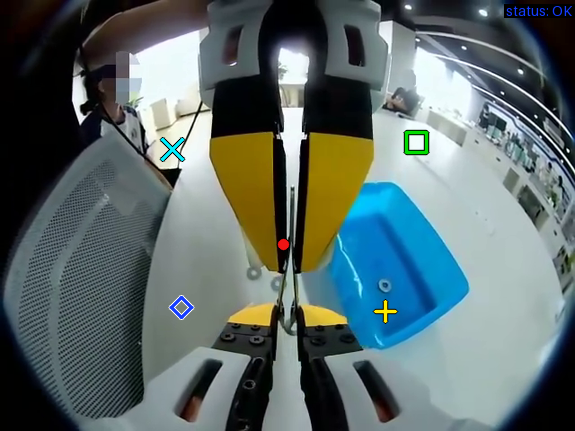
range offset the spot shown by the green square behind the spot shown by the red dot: 44.8 centimeters
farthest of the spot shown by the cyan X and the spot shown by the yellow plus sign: the spot shown by the cyan X
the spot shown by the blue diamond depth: 15.3 centimeters
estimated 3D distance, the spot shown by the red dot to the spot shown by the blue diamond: 15.8 centimeters
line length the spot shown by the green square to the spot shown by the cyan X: 274.4 centimeters
